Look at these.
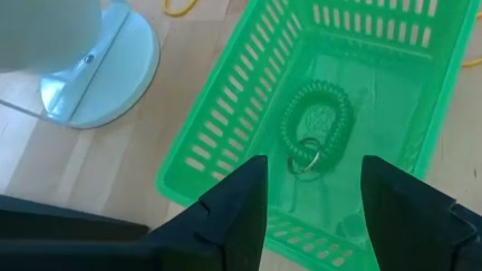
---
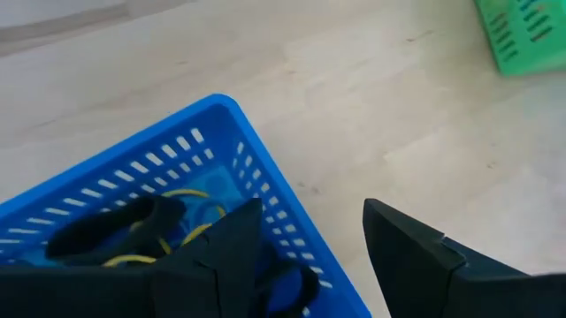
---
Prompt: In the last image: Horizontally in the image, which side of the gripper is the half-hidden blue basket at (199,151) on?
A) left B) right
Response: A

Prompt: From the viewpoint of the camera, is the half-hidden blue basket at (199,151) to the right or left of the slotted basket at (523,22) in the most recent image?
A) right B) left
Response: B

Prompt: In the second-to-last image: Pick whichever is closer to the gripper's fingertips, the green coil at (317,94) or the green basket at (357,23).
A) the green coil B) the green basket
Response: A

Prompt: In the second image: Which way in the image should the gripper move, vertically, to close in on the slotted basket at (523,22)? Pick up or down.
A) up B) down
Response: A

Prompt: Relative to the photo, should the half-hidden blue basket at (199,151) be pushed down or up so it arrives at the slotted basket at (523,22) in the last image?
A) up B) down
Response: A

